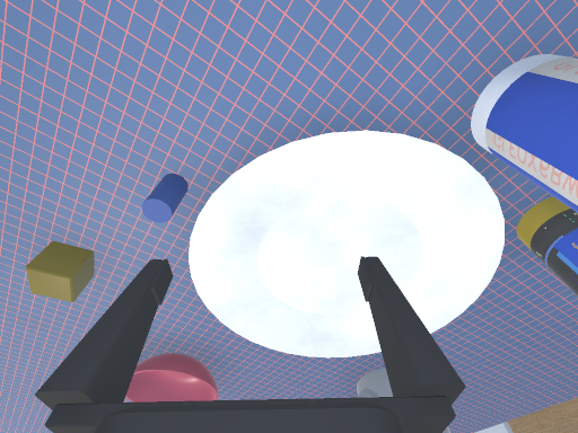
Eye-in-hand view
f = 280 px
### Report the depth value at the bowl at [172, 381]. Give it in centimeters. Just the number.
33.3

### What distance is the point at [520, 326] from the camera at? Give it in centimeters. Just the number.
27.6

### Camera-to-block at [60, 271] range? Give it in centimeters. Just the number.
20.0

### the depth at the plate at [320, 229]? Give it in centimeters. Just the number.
20.4

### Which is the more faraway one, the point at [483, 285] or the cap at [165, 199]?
point at [483, 285]

